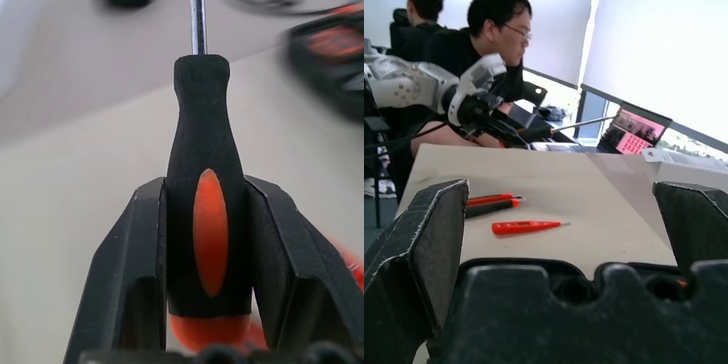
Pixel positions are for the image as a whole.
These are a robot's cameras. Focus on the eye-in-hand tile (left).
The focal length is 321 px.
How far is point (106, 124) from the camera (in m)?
0.271
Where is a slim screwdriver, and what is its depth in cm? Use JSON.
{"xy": [205, 210], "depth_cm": 7.7}
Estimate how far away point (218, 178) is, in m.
0.080
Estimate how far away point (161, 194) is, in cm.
7.9
